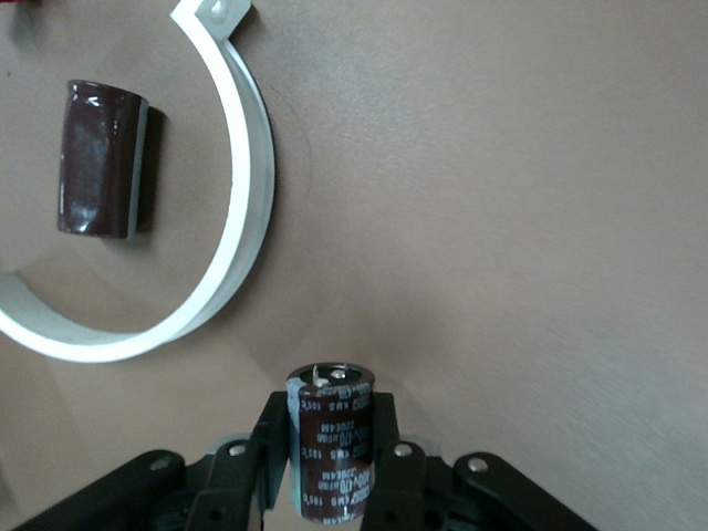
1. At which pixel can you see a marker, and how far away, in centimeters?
I can't find the marker in this picture.
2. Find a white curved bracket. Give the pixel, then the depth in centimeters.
238,211, 16 centimeters
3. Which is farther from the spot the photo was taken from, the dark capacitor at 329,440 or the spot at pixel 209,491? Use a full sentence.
For the dark capacitor at 329,440 versus the spot at pixel 209,491, the deeper object is the dark capacitor at 329,440.
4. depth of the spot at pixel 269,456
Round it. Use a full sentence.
The spot at pixel 269,456 lies at roughly 12 centimeters from the camera.
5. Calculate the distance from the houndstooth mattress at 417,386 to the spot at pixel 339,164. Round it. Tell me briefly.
The camera can't see the houndstooth mattress from here.
